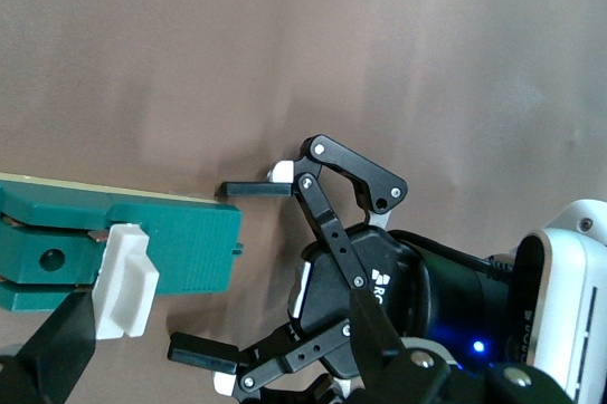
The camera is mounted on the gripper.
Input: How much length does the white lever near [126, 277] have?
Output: 3.9 cm
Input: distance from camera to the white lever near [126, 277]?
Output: 15.2 cm
